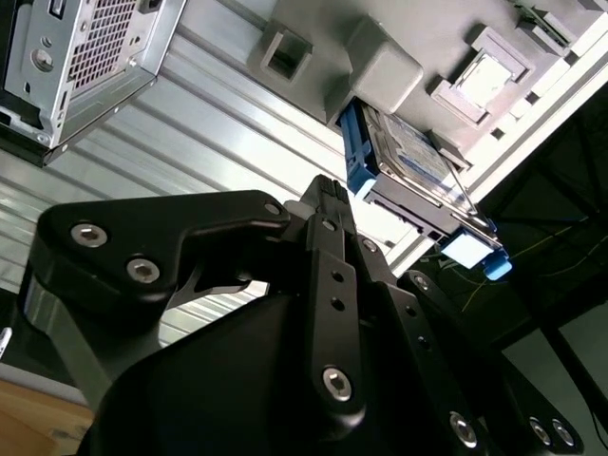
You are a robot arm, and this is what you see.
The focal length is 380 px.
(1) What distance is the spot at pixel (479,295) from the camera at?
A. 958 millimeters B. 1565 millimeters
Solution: B. 1565 millimeters
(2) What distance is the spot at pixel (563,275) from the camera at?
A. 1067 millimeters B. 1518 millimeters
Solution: B. 1518 millimeters
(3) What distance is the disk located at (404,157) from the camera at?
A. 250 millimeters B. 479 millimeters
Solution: A. 250 millimeters
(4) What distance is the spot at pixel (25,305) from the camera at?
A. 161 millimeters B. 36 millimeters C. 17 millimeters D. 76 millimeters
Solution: D. 76 millimeters
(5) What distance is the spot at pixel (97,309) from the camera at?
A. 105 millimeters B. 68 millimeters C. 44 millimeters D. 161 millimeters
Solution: B. 68 millimeters
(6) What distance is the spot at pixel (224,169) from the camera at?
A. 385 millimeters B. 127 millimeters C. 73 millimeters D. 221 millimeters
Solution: A. 385 millimeters
